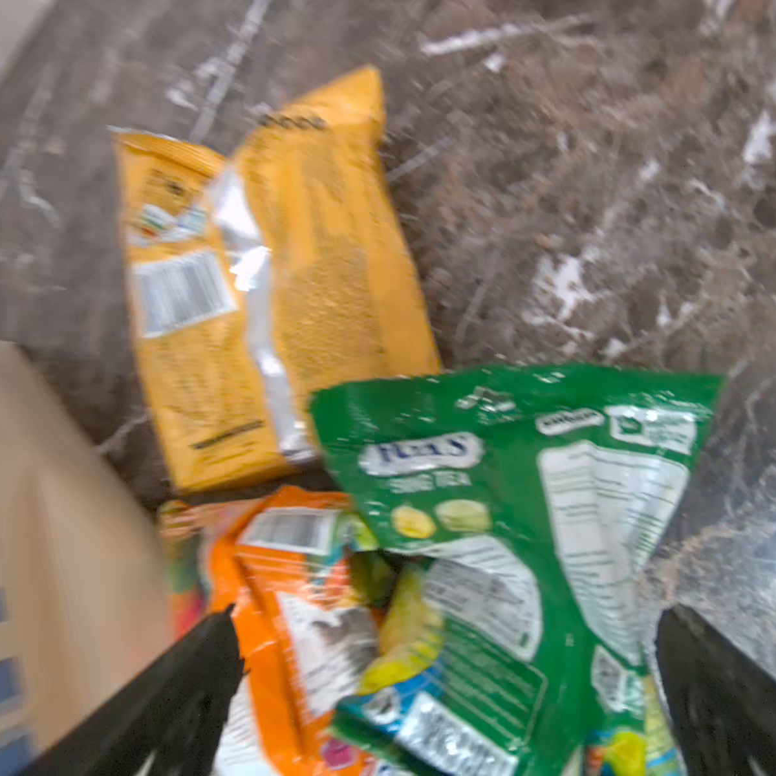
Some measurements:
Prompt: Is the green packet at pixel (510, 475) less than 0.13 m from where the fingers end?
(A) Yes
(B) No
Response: A

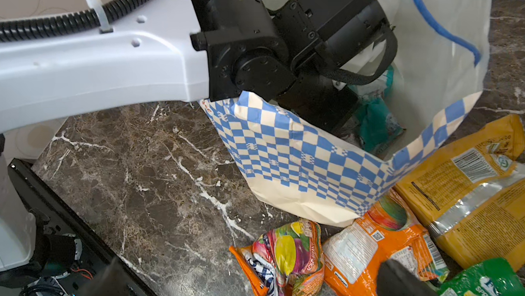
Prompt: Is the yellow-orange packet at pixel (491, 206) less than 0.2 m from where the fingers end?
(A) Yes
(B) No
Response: B

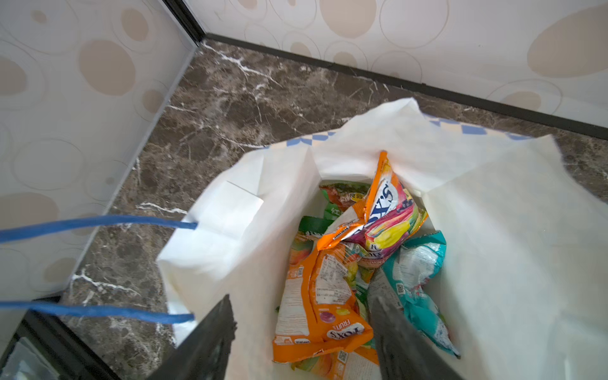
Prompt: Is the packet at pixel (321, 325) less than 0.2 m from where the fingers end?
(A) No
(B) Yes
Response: B

